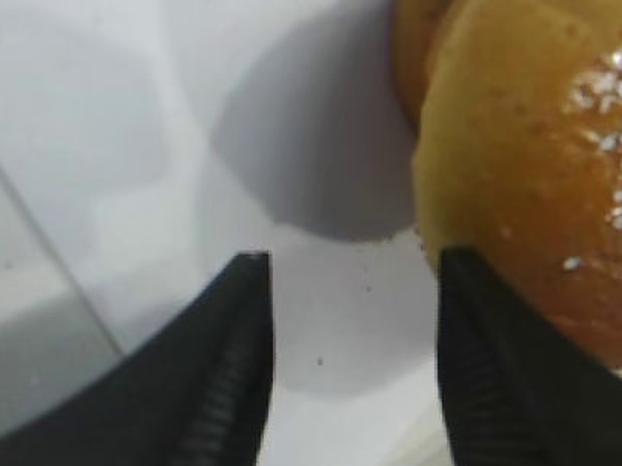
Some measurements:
the point at (131, 294) depth value: 14.3 centimetres
range to the point at (83, 194): 13.3 centimetres
the point at (578, 387) vs the point at (596, 282) nearer: the point at (578, 387)
depth at the point at (115, 67): 13.1 centimetres
depth of the point at (601, 331): 13.0 centimetres
the point at (601, 331) ↔ the point at (596, 282) distance: 1.2 centimetres
